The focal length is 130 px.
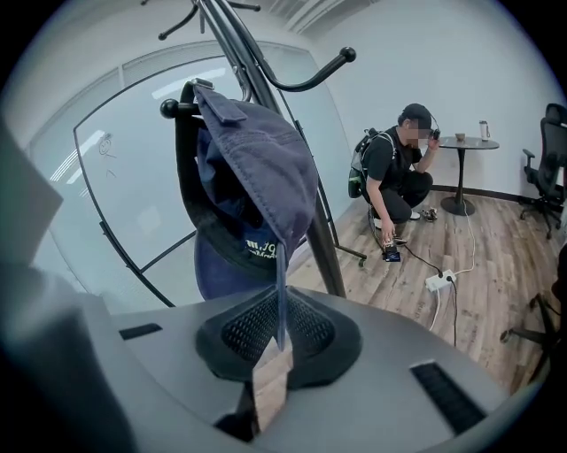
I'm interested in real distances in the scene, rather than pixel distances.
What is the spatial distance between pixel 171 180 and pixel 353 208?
185.4 cm

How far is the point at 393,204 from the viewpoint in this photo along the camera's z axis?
844mm

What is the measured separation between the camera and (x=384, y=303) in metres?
0.658

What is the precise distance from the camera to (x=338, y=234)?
137.1cm

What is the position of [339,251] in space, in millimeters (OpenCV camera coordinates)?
(503, 258, 1162)

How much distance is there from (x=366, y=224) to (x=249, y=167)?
1.523 metres

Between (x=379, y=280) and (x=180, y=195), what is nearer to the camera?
(x=180, y=195)

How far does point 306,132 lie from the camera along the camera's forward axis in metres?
1.176

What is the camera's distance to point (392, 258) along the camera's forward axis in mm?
850

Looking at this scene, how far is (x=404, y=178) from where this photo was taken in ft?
2.707

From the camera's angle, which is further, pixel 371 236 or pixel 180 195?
pixel 371 236

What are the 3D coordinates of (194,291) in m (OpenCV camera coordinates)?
(-0.609, 0.459, 0.744)

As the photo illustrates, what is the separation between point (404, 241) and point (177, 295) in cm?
173.8

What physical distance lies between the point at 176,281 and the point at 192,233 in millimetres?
420

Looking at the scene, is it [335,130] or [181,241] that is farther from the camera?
[335,130]

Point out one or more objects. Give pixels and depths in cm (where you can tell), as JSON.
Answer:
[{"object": "small round table", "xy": [465, 142]}, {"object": "black coat stand", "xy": [328, 248]}, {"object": "ball-tipped hook", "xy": [168, 108]}, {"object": "navy cap", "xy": [258, 168], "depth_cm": 9.1}, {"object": "white power strip", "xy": [438, 281]}]

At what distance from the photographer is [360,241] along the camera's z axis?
115.5 cm

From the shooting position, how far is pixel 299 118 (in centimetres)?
110.2
